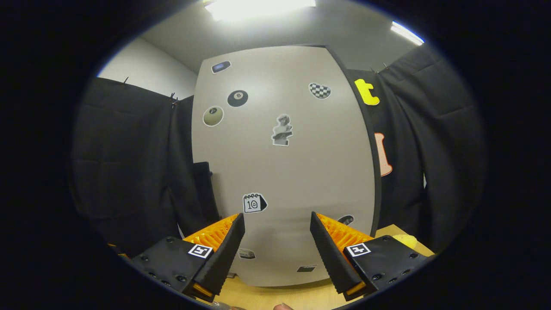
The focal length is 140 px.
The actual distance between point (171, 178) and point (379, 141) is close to 1252 millimeters.
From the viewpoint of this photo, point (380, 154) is 655 millimeters away.
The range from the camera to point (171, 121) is 687 millimeters.
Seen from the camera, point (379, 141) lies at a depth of 666 millimeters.
